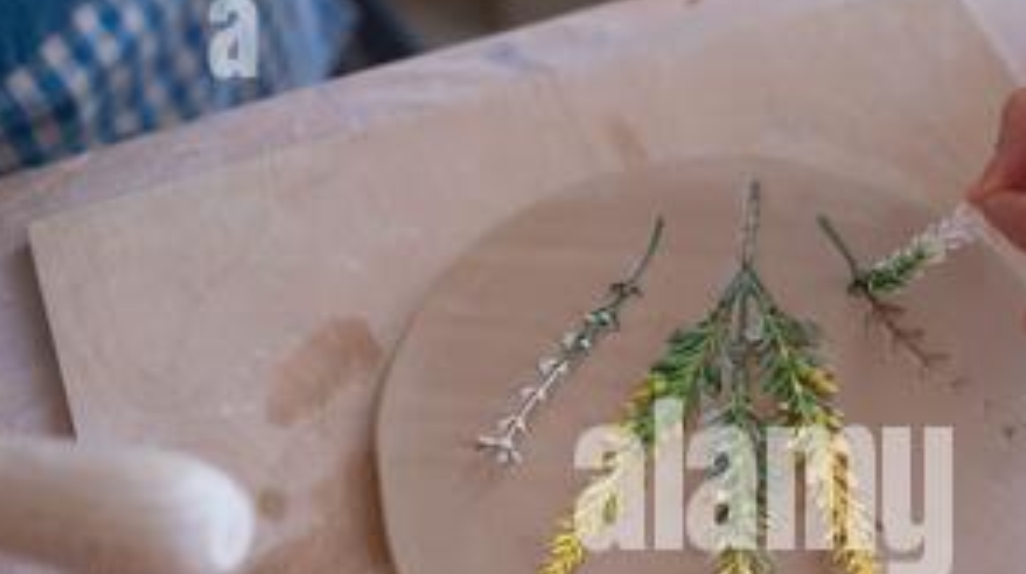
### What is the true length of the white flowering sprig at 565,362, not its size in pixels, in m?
The maximum extent of the white flowering sprig at 565,362 is roughly 0.091 m.

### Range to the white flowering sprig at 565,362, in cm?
From the viewpoint of this photo, the white flowering sprig at 565,362 is 70.8 cm away.

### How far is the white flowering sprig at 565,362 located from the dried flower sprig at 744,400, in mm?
The Euclidean distance from the white flowering sprig at 565,362 to the dried flower sprig at 744,400 measures 57 mm.

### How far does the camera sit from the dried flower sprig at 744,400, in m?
From the viewpoint of this photo, the dried flower sprig at 744,400 is 0.704 m away.

